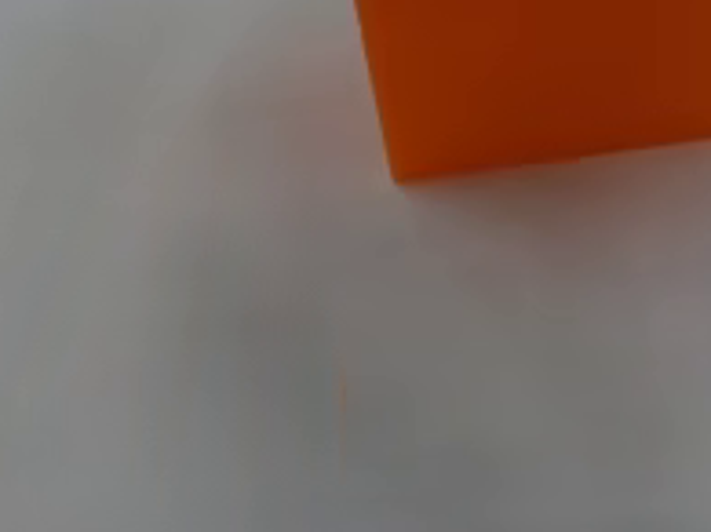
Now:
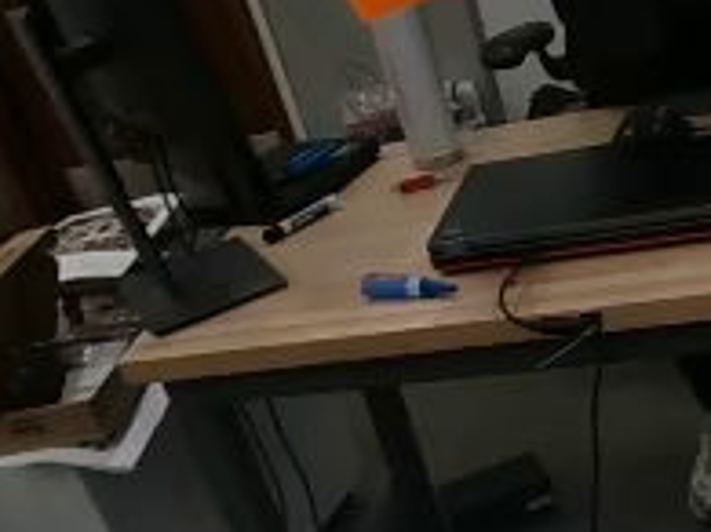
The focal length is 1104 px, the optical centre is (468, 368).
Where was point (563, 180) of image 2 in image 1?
out of view
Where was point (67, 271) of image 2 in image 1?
out of view
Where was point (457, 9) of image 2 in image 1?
out of view
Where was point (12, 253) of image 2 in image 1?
out of view
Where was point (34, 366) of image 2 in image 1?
out of view
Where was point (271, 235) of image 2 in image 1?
out of view
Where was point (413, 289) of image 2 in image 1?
out of view
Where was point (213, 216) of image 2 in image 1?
out of view
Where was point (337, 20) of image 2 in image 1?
out of view
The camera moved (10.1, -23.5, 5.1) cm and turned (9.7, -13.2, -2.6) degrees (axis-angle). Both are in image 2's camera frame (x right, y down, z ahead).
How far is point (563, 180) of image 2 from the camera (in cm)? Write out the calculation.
Match in image 1: out of view, so can't triangulate
Estimated depth ≈ 127.9 cm
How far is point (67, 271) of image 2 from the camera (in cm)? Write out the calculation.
Match in image 1: out of view, so can't triangulate
Estimated depth ≈ 171.1 cm
